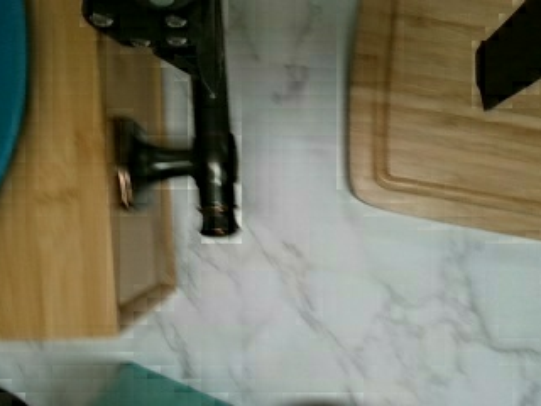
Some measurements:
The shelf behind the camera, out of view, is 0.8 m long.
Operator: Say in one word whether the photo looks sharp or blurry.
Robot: Blurry
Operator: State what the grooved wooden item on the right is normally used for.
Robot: It is normally used as a surface for cutting food.
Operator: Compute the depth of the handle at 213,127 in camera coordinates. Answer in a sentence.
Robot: Measured from the camera, the handle at 213,127 is 29cm away.
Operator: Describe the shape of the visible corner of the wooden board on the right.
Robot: The visible corner is rounded.
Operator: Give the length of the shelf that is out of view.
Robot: The shelf is 0.8 m long.
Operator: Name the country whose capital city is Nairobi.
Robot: Nairobi is the capital of Kenya.
